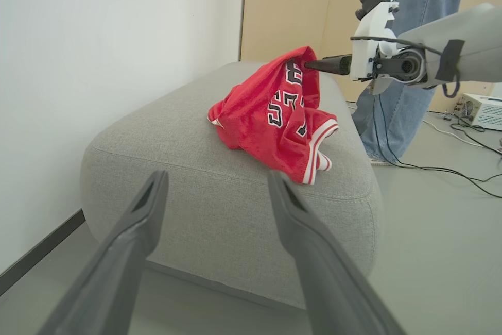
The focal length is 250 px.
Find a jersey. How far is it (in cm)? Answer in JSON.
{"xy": [264, 123], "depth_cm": 36.6}
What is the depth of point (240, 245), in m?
0.405
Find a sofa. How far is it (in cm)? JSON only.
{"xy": [212, 221], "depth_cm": 40.5}
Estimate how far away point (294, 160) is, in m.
0.356
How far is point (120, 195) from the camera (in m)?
0.449
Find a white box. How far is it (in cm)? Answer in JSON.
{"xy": [496, 111], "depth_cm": 147.1}
